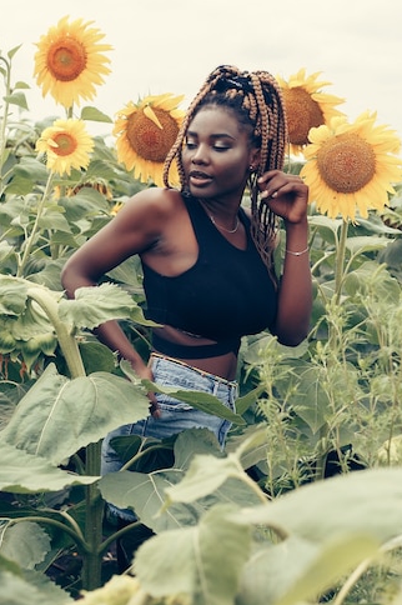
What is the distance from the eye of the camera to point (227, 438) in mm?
2544

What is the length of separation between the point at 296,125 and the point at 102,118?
26.7 inches

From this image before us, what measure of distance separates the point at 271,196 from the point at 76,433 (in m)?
0.84

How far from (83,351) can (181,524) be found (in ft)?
1.61

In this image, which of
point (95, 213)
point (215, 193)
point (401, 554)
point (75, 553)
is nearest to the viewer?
point (401, 554)

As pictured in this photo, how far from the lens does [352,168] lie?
246cm

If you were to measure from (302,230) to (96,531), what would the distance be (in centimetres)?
82

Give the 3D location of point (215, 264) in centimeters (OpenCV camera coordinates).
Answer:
(3, -8, 225)

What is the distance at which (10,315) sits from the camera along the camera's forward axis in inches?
73.5

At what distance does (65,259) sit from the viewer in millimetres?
3048

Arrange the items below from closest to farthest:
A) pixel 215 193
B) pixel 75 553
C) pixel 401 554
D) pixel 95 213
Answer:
pixel 401 554
pixel 215 193
pixel 75 553
pixel 95 213

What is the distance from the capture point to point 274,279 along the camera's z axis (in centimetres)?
239

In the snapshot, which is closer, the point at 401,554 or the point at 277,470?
the point at 401,554

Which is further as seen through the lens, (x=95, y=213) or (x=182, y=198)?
(x=95, y=213)

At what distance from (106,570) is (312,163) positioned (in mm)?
1197

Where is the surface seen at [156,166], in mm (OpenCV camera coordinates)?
(-118, -362, 2708)

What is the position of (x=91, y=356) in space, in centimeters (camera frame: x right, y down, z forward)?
(-23, 11, 211)

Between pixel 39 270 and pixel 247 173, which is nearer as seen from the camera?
pixel 247 173

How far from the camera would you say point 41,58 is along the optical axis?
2.91m

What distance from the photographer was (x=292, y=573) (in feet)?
2.53

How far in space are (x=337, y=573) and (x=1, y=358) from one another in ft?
6.25

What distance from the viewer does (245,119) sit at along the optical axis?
2298mm

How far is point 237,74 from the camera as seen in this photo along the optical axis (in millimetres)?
2405
